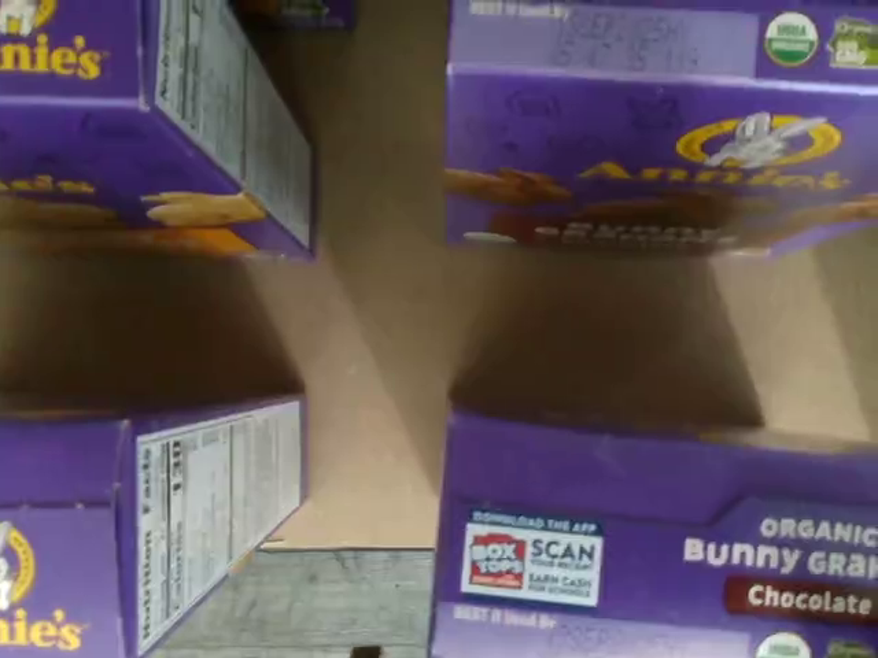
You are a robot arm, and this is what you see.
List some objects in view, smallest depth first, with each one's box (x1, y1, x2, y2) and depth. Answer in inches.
1. purple snack box: [431, 414, 878, 658], 5.9 in
2. purple snack box: [0, 398, 305, 658], 5.9 in
3. purple snack box: [0, 0, 313, 258], 6.5 in
4. purple snack box: [446, 0, 878, 255], 7.1 in

